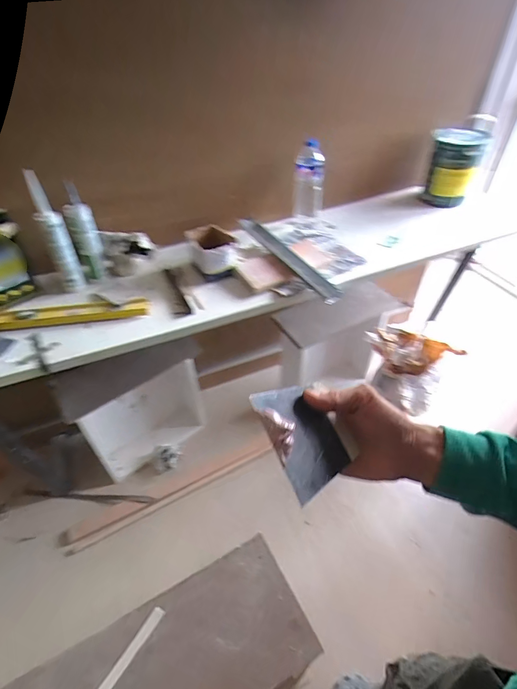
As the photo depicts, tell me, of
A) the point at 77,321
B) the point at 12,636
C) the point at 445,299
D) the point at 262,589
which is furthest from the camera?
the point at 445,299

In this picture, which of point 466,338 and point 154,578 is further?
point 466,338

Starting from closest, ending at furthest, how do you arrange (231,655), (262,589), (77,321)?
(231,655) < (262,589) < (77,321)

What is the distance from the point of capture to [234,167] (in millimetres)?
1122

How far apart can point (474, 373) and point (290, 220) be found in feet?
4.62

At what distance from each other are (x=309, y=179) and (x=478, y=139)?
834mm

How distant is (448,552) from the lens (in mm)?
1277

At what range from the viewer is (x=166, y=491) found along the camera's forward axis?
1467 mm

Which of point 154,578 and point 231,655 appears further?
point 154,578

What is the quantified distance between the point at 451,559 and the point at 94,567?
123.0 centimetres

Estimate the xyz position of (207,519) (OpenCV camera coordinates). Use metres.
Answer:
(-0.195, 0.662, 1.450)

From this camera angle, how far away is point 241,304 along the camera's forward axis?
1.06m

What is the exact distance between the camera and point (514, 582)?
118.2 centimetres

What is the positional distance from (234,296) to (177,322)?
7.01 inches

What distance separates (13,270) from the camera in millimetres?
973

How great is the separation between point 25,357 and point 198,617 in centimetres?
68.6

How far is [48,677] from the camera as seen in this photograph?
0.75 metres

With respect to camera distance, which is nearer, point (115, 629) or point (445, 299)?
point (115, 629)

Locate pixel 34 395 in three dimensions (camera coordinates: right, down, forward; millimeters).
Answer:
(-676, 154, 1156)

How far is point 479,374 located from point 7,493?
2266 mm

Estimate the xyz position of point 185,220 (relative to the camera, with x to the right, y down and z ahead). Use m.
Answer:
(-0.254, -0.431, 1.323)

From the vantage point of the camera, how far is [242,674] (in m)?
0.74

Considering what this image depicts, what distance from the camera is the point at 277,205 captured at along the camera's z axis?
1331 millimetres
